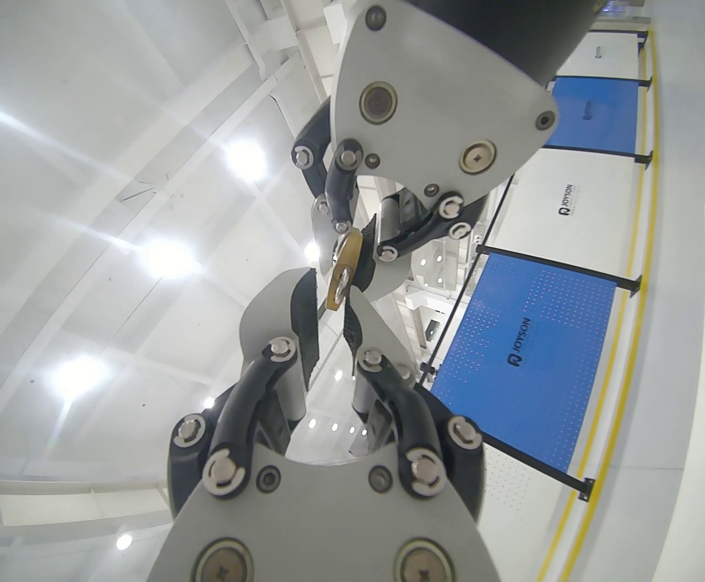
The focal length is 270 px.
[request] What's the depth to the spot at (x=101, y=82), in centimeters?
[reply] 494.9 centimeters.
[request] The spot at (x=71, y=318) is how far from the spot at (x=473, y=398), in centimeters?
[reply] 818.4 centimeters.
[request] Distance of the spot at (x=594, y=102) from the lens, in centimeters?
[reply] 268.0 centimeters.
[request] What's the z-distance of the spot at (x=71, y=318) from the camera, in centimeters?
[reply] 582.5 centimeters.
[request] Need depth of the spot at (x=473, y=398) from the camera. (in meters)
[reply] 1.838 meters.
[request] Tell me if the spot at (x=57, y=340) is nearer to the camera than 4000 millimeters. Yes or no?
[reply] No.
